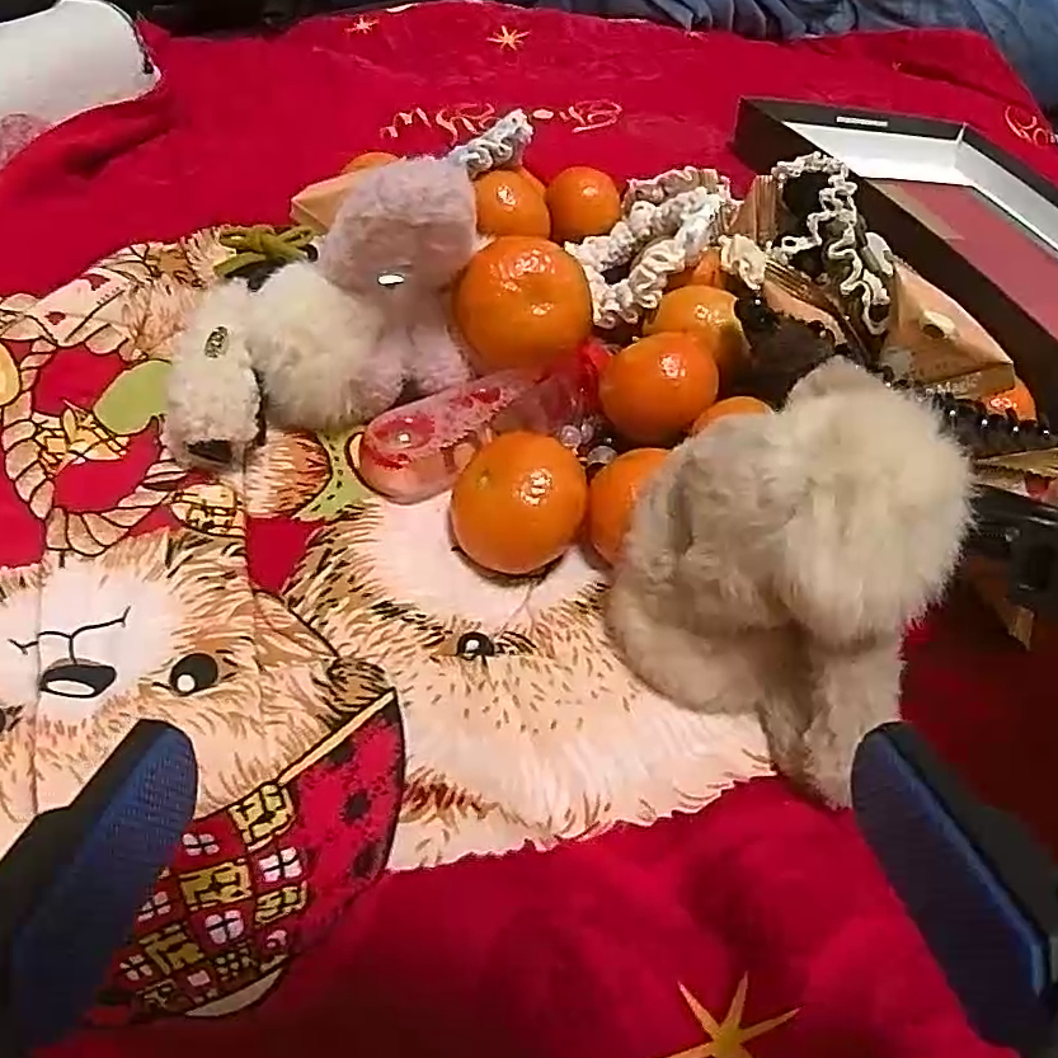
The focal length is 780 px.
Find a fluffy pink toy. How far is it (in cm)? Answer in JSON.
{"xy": [404, 235], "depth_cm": 19.7}
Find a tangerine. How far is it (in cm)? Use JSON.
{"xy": [517, 499], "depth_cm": 20.1}
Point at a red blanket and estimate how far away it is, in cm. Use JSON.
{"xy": [672, 1033], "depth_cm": 12.2}
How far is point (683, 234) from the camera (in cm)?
26.3
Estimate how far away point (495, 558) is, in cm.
20.4
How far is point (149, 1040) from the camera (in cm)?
10.5
